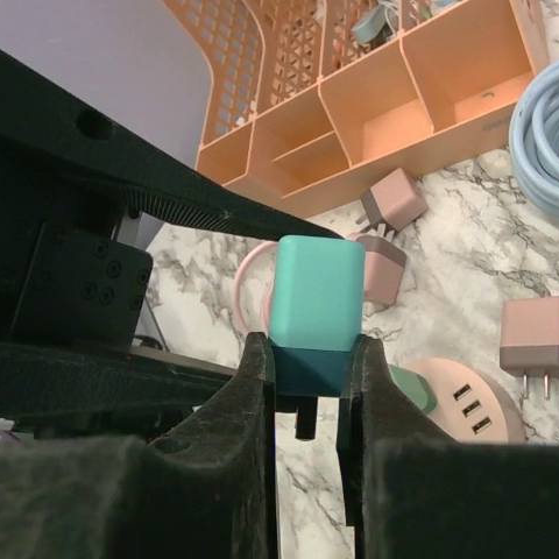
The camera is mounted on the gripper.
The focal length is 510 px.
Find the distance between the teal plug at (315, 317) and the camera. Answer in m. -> 0.141m
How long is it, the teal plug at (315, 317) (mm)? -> 44mm
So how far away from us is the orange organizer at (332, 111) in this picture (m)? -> 0.427m
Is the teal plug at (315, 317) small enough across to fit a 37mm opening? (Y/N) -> Y
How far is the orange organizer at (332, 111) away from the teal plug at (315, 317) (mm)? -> 325mm
